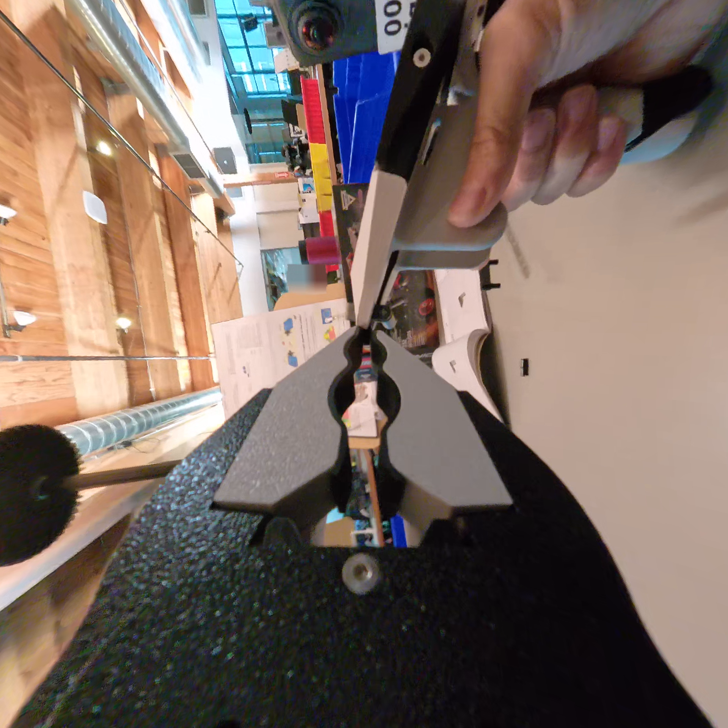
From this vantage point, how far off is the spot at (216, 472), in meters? approx. 0.071 m
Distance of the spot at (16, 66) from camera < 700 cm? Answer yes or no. yes
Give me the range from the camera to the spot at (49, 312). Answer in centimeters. approx. 283.0 cm
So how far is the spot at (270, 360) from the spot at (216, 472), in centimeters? approx. 65.0 cm
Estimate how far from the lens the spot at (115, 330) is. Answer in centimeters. approx. 314.4 cm
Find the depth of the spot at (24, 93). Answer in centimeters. approx. 289.2 cm
